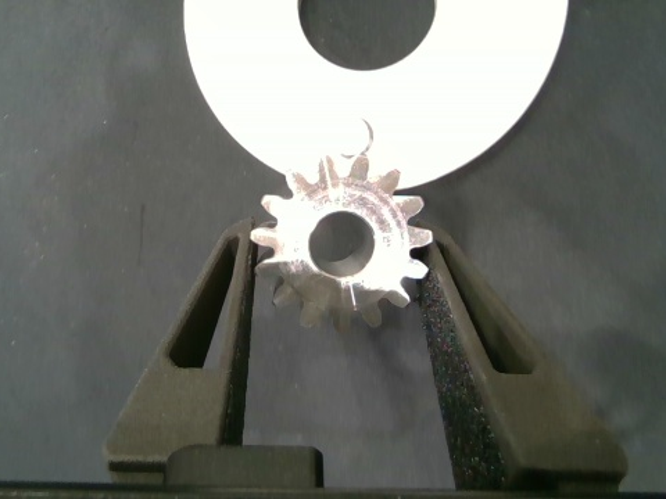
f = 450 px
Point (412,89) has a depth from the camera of 17.4 cm.
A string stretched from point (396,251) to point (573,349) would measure 11.7 cm.
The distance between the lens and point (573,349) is 18.1 cm.
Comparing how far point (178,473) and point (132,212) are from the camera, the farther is point (132,212).
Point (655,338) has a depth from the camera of 18.0 cm.
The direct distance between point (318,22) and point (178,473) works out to 16.8 cm.
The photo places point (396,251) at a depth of 10.3 cm.
